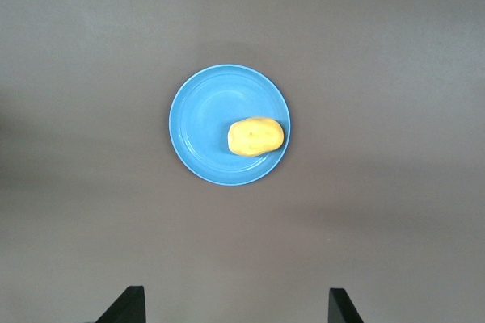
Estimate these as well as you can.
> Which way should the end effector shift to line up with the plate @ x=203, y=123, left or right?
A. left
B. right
A. left
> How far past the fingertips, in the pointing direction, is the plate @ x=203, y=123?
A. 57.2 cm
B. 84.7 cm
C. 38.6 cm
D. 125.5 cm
C. 38.6 cm
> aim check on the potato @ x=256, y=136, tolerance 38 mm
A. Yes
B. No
B. No
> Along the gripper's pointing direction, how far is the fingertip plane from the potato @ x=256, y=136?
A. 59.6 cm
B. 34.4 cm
B. 34.4 cm
